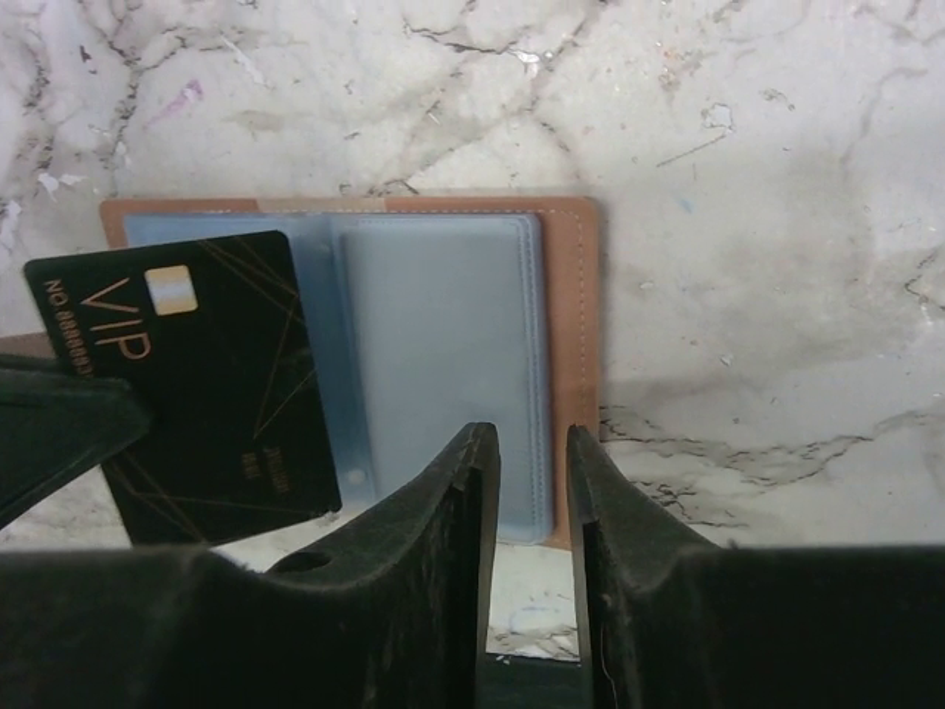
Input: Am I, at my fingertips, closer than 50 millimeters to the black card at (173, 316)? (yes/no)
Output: no
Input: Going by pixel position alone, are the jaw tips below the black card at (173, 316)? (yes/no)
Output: yes
